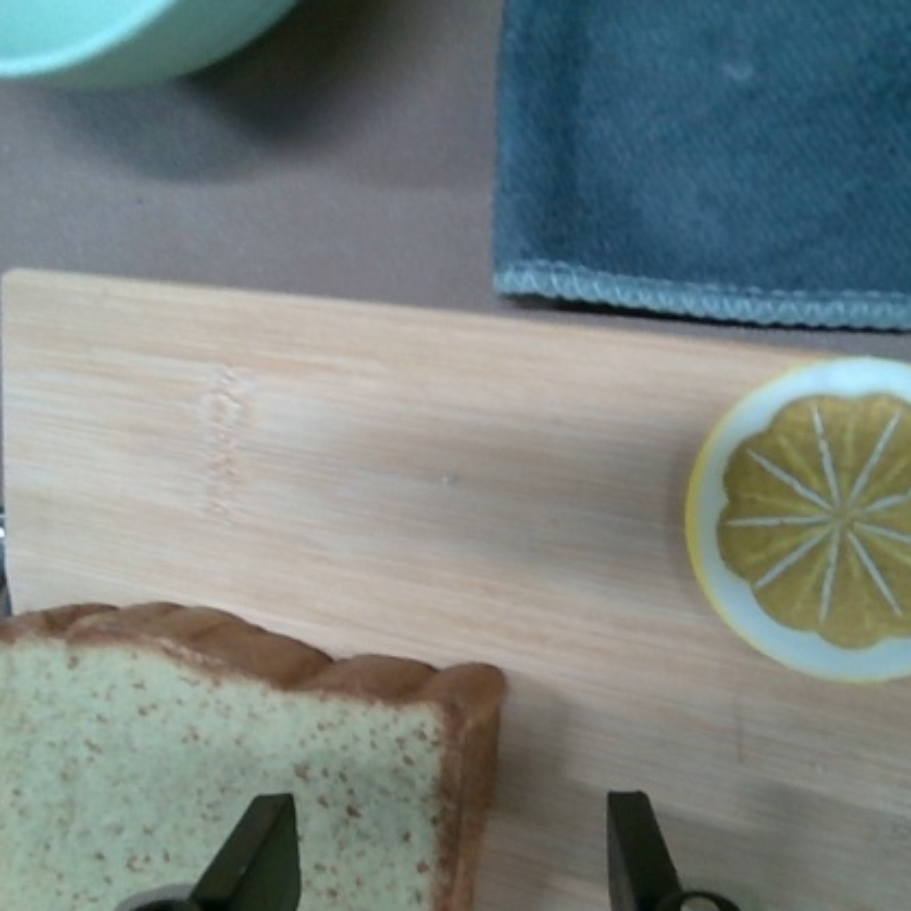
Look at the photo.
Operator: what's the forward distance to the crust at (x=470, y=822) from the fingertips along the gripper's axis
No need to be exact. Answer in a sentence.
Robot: Projected onto the approach axis, the distance from the fingertips to the crust at (x=470, y=822) comes to 16 mm.
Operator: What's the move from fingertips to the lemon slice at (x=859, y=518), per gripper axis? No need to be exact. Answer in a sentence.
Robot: The displacement from the fingertips to the lemon slice at (x=859, y=518) in the end-effector frame is 74 mm to the right, 61 mm up and 8 mm back.
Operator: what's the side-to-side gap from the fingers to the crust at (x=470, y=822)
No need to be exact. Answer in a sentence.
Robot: The left/right displacement of the crust at (x=470, y=822) relative to the tool tip is 3 mm to the right.
